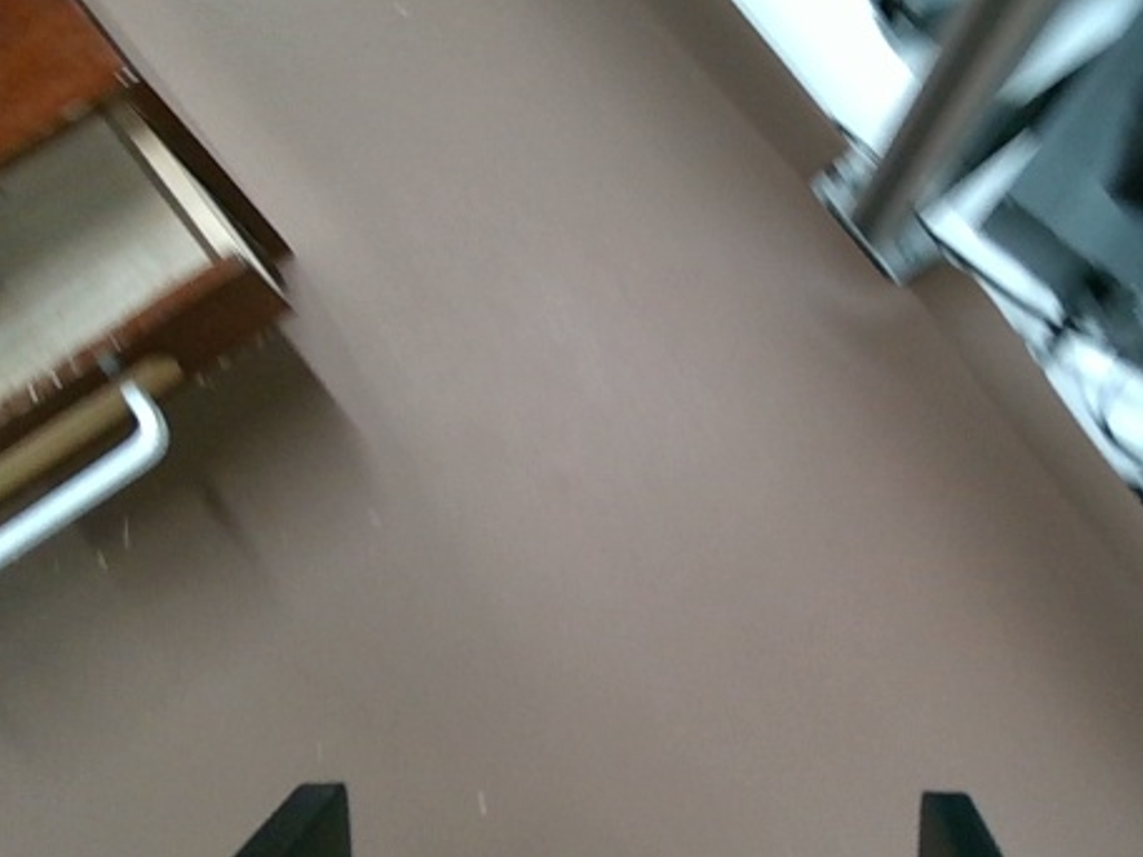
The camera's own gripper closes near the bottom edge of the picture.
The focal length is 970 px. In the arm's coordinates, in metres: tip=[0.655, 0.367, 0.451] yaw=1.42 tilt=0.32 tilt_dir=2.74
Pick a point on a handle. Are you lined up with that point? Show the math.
Handle: pixel (141, 452)
Spot straight below the gripper: (628, 702)
Error right in the picture ≈ -0.232 m
Error up in the picture ≈ 0.127 m
Picture right, in the arm's axes = (cos(yaw), sin(yaw)) = (cos(1.42), sin(1.42)) = (0.150, 0.989)
Picture up, in the arm's axes = (-sin(yaw), cos(yaw)) = (-0.989, 0.150)
Move = error right × picture right + error up × picture up = -0.232 × (0.150, 0.989) + 0.127 × (-0.989, 0.150) = (-0.160, -0.210) m
Target = tip + move = (0.655, 0.367) + (-0.160, -0.210) = (0.495, 0.157) m
Length of the move = √((-0.160)² + (-0.210)²) = 0.264 m
Lined up (within 0.02 m)? 0.264 ≥ 0.02, so no
